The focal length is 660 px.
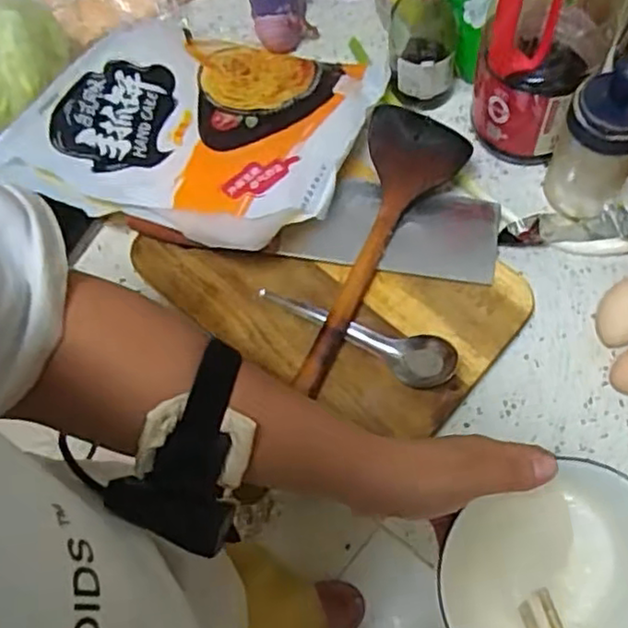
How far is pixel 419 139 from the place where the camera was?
0.563m

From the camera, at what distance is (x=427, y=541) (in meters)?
0.480

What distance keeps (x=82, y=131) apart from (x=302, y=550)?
911mm

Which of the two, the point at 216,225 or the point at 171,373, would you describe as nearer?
the point at 171,373

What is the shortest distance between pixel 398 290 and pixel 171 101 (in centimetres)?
25.2

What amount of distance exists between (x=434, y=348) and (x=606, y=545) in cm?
18.4

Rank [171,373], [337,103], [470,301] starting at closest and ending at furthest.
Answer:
[171,373] < [470,301] < [337,103]

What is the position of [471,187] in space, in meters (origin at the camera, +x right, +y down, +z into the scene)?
(0.144, -0.112, 0.579)

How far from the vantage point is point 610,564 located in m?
0.403

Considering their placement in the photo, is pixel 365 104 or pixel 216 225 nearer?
pixel 216 225

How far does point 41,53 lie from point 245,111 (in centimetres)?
19.5

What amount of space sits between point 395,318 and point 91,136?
0.296 m

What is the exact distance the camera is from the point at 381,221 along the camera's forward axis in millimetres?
547

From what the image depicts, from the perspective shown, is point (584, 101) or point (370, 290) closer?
point (584, 101)

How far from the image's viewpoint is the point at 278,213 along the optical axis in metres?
0.523

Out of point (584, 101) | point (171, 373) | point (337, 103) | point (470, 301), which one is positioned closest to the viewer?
point (171, 373)

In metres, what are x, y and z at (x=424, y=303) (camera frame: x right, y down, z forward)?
(0.094, -0.007, 0.533)

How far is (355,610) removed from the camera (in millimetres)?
1180

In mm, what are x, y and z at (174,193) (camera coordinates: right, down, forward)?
(-106, -94, 546)

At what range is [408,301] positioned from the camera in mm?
536

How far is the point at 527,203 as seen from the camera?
0.580 meters

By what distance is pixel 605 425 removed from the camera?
0.492 metres

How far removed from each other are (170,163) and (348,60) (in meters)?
0.220
